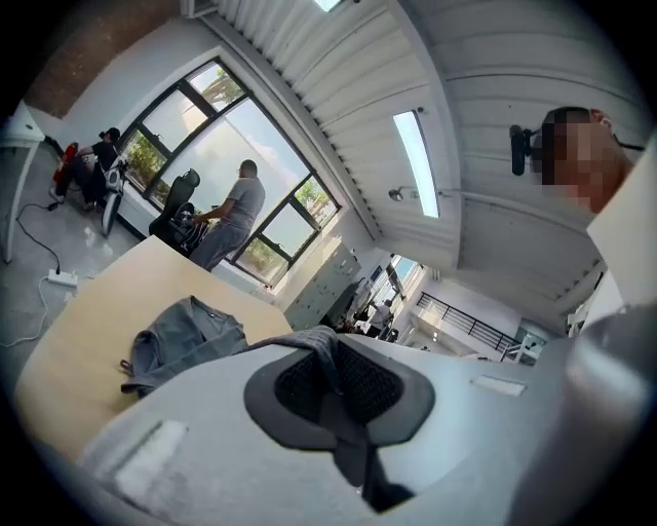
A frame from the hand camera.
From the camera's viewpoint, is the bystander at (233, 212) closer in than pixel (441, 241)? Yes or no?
Yes.

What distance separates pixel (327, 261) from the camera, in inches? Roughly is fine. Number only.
96

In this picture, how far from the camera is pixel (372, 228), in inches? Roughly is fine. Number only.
132

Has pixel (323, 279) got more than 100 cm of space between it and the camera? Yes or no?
Yes.

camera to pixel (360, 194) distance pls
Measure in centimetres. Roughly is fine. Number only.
281

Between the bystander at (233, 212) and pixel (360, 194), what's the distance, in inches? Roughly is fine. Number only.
90

